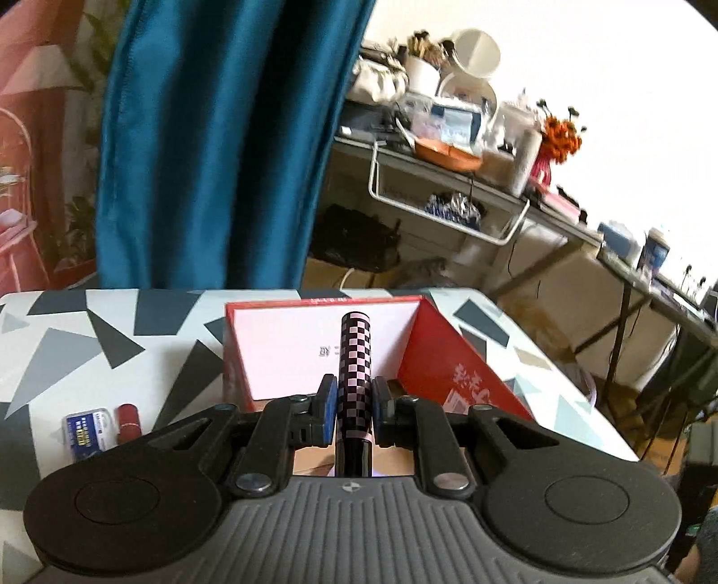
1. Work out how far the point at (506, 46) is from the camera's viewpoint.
About 80.1 centimeters
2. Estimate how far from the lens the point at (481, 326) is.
About 63.4 centimeters
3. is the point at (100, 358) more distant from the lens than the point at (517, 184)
No
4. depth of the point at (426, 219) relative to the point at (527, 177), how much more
About 59.1 centimeters
